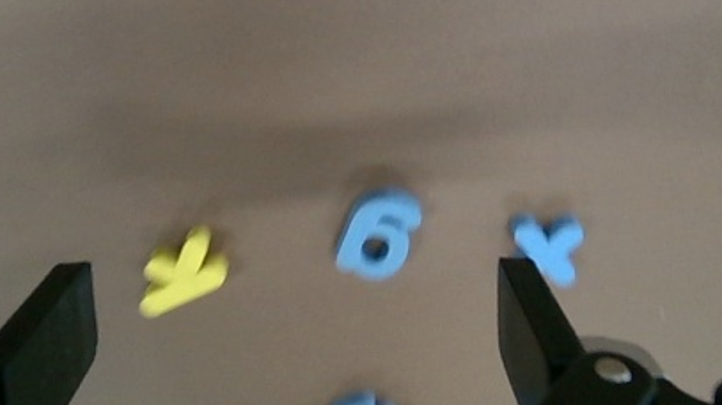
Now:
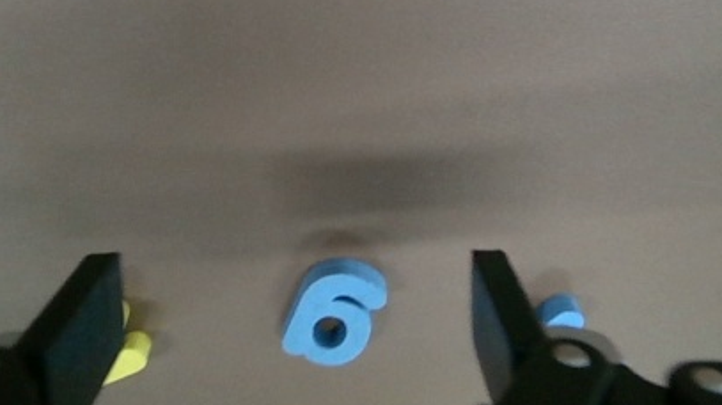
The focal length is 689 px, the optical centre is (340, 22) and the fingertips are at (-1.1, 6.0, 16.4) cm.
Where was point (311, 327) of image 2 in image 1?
[359, 247]
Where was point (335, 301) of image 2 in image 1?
[378, 225]
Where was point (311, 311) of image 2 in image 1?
[358, 234]
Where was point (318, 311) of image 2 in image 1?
[364, 234]
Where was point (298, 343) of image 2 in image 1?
[349, 261]
